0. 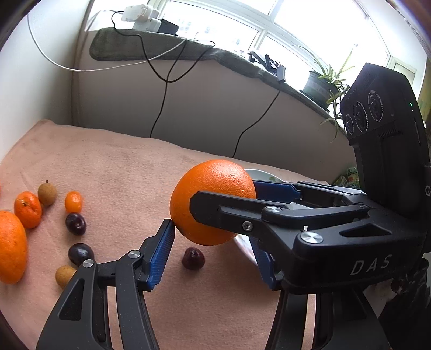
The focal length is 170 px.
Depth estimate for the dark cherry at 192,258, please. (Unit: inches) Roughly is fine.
6 in
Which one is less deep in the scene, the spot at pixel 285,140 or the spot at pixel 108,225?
the spot at pixel 108,225
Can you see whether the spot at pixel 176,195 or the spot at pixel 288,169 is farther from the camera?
the spot at pixel 288,169
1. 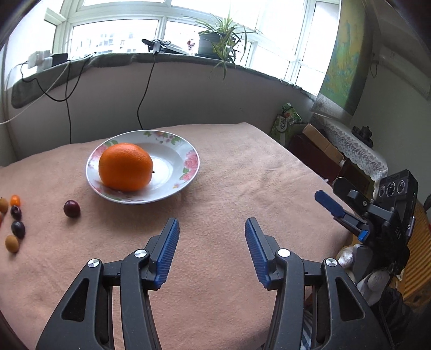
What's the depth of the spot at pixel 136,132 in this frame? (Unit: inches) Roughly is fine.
11 in
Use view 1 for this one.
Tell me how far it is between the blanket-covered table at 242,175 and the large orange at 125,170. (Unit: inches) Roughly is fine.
8 in
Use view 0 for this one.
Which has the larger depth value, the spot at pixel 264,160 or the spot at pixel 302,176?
the spot at pixel 264,160
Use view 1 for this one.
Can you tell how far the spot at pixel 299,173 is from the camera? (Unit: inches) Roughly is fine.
13 in
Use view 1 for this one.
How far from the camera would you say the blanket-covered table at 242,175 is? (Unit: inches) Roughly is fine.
12 in
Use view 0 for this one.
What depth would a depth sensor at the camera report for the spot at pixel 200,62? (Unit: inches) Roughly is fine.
12 in
